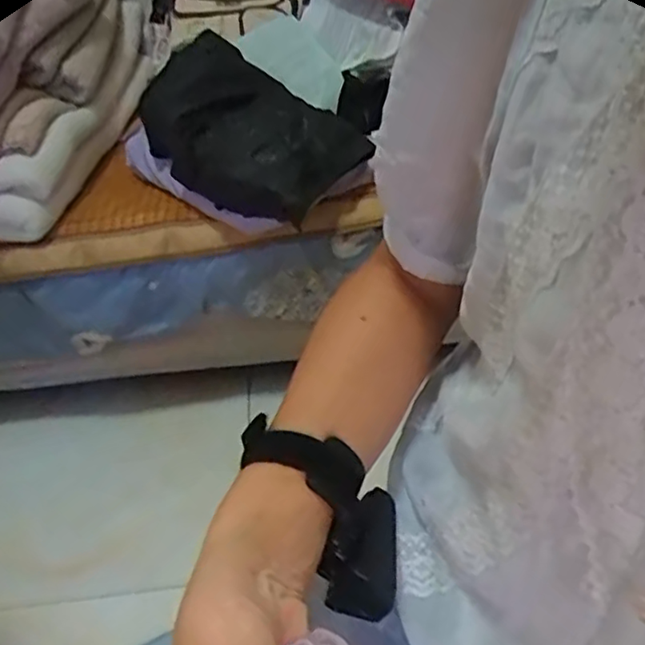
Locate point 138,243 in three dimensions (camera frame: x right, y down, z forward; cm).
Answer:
(-29.8, -12.7, 103.1)

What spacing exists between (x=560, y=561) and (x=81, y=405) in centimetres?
109.3

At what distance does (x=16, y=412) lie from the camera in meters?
1.235

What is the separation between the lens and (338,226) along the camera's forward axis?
0.993 metres

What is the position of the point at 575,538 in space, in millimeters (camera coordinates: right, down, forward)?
(94, 80, 236)

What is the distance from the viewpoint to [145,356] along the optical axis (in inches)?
43.74

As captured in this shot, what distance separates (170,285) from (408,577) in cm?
71.8

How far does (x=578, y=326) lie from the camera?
0.208 m

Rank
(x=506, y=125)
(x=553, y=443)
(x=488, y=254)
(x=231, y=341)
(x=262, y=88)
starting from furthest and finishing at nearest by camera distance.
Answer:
(x=231, y=341)
(x=262, y=88)
(x=488, y=254)
(x=506, y=125)
(x=553, y=443)

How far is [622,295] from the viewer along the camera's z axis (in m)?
0.193

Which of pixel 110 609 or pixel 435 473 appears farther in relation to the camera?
pixel 110 609

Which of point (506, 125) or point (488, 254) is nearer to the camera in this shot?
point (506, 125)

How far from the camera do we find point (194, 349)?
1.131 meters

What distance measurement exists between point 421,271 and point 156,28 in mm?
1158

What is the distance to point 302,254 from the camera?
1.030m

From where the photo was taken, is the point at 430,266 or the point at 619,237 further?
the point at 430,266

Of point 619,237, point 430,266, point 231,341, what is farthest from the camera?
point 231,341

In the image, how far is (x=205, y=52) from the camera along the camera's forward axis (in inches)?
40.77

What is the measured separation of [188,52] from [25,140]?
290mm

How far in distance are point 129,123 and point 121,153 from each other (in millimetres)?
110

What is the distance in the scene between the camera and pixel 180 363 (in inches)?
45.12

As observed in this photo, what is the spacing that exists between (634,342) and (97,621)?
3.132 ft

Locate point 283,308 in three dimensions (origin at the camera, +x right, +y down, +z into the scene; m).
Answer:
(-0.064, -0.023, 1.055)
